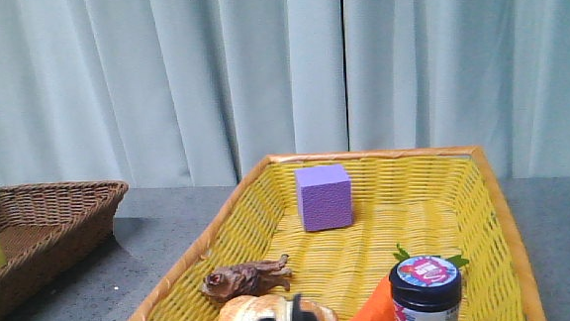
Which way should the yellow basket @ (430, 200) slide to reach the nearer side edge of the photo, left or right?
right
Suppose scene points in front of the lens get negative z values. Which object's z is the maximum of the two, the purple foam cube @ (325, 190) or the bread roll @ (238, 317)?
the bread roll
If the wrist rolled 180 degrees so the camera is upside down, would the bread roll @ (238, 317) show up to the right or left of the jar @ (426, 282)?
right
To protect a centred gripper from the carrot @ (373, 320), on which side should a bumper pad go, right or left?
right
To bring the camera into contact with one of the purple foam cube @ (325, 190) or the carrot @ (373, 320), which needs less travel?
the carrot
